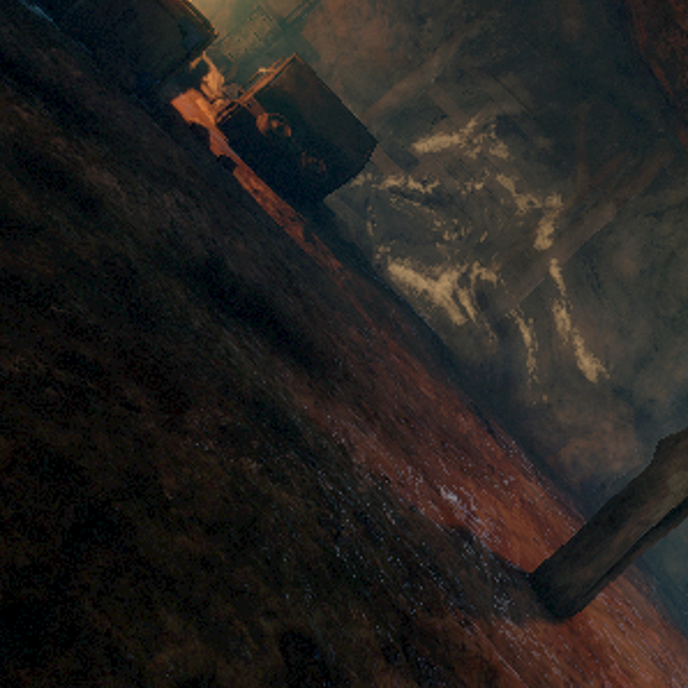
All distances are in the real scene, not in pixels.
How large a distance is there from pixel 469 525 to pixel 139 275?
112 inches

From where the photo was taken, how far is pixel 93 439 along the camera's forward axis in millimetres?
2319

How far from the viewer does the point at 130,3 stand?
6.51 meters

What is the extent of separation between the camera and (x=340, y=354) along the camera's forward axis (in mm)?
5772

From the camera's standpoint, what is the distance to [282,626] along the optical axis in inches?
95.3

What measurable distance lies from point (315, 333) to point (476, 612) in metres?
2.28

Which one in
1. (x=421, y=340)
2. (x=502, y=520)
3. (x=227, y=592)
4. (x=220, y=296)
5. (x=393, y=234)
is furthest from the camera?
(x=393, y=234)

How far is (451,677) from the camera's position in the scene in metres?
3.11

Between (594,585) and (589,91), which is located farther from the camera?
(589,91)

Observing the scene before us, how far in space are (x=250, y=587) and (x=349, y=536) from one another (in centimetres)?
88

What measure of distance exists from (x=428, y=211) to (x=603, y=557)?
22.8ft

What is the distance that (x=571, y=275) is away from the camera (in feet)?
40.6

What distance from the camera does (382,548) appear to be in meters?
3.46

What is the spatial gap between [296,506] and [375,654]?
1.90 feet

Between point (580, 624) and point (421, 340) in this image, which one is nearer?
point (580, 624)

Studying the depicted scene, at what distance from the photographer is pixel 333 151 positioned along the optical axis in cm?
869

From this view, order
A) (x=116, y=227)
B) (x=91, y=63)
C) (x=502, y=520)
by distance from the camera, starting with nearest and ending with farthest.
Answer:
(x=116, y=227), (x=91, y=63), (x=502, y=520)

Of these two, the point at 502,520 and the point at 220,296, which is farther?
the point at 502,520

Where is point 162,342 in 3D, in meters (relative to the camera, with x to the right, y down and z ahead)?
(-0.75, -0.03, 3.43)

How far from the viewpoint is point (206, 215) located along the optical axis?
5.31 meters

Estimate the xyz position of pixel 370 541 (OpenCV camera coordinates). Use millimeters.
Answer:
(145, 821, 3393)

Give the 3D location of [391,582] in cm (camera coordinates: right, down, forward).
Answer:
(23, 96, 327)

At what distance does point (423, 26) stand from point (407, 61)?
682 millimetres
